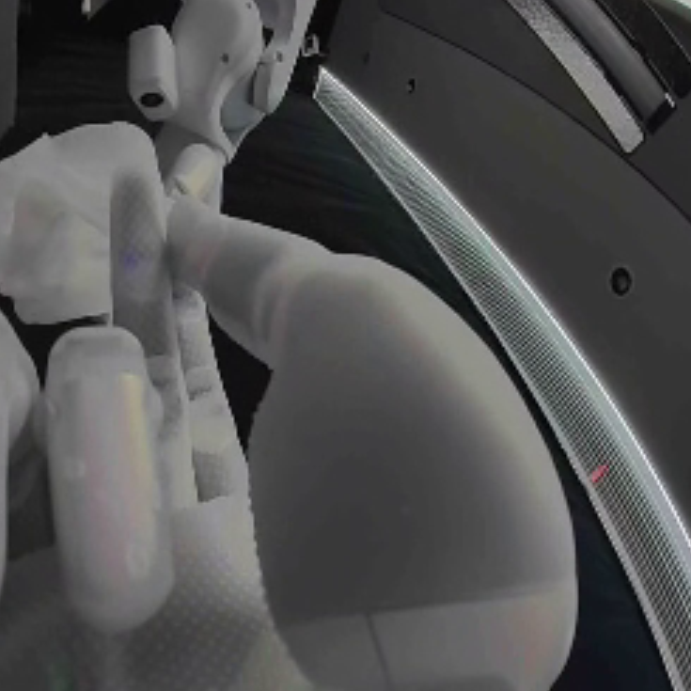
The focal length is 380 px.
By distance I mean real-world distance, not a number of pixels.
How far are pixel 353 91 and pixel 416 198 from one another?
2.933ft

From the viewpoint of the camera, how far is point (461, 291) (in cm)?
169.5

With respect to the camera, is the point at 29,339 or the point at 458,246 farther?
the point at 458,246

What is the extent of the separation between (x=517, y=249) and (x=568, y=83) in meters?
0.57

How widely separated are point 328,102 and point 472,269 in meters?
1.57

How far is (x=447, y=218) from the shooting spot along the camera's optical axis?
1.78m

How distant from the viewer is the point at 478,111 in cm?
160.0

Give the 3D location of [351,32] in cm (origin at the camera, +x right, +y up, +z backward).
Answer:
(10.8, 173.5, -232.0)

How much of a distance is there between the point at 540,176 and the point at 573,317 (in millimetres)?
458

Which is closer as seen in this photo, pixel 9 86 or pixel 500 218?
pixel 9 86

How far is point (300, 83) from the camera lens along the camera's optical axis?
102.37 inches

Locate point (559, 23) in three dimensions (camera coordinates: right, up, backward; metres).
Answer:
(0.313, 0.340, -0.418)

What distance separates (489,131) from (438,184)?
1.088 ft

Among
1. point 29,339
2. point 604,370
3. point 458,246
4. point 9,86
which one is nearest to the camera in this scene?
point 9,86

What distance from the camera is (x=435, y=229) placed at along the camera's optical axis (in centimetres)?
183.4

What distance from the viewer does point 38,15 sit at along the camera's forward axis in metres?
1.50

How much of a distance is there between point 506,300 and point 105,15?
263.6 cm

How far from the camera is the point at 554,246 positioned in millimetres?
1371

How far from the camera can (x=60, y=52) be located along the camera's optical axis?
139.3cm

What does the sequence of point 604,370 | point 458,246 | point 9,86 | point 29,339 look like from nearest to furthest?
point 9,86 < point 29,339 < point 604,370 < point 458,246

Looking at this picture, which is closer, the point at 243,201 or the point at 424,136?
the point at 243,201

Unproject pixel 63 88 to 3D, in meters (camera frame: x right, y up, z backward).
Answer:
(-1.186, 0.906, -1.187)

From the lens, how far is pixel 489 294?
1619 millimetres
